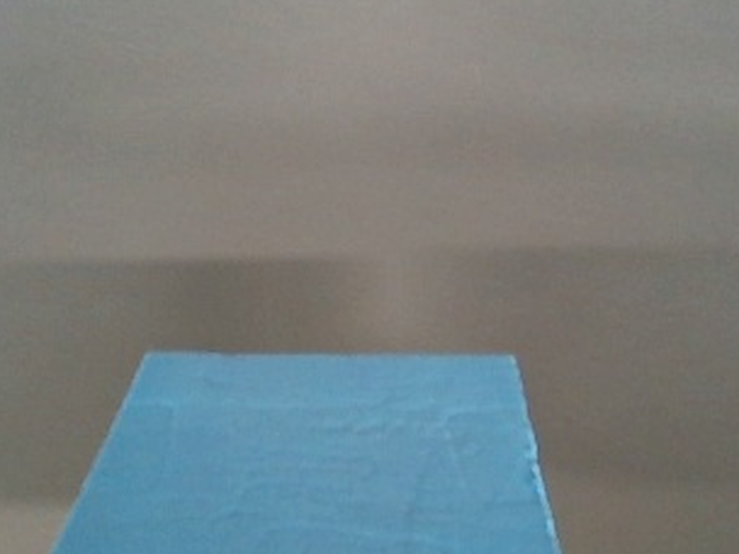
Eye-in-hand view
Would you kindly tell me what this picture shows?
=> The picture shows a flat-topped blue object with a slightly rough right edge, in front of a plain, blurry grey-brown background with soft darker bands.
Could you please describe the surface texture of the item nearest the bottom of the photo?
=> Its surface looks slightly wrinkled, with fine creases and raised lines.
Give me the range from the camera to the spot at (441, 241).
=> ~9.1 inches.
